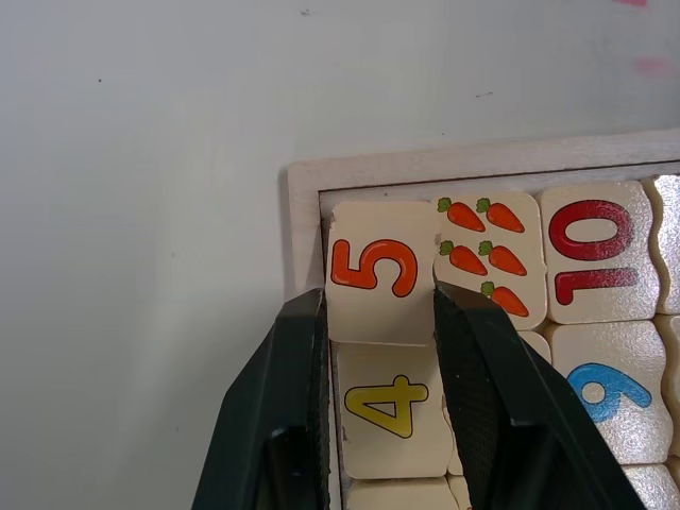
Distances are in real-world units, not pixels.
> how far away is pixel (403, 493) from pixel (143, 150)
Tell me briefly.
About 4.5 in.
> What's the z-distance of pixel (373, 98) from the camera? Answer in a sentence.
Its depth is about 4.5 in.
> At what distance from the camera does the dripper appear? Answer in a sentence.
I can't find the dripper in this picture.
